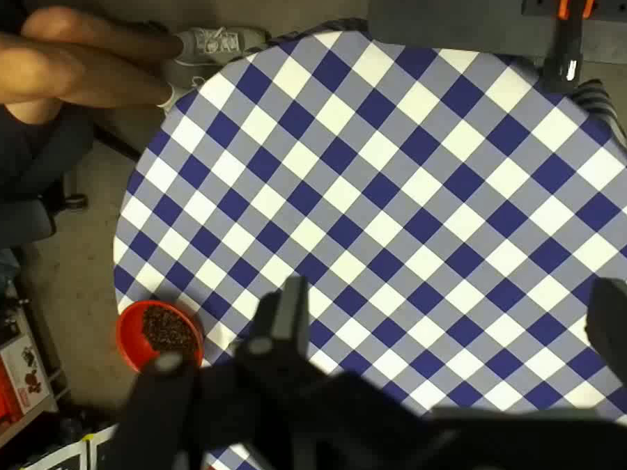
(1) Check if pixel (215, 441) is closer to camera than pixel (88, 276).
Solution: Yes
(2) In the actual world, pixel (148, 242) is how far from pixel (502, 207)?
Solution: ~60.6 cm
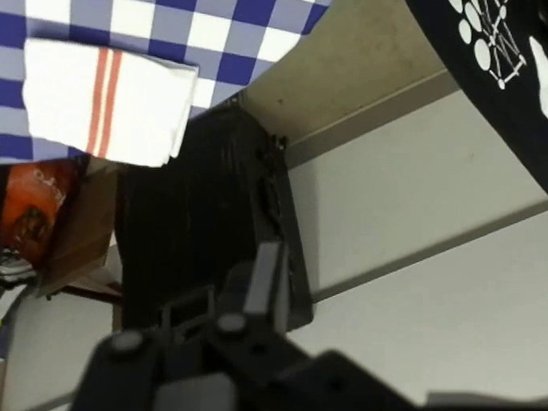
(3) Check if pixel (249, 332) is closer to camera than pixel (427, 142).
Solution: Yes
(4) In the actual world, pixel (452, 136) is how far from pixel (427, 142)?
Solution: ~6.8 cm
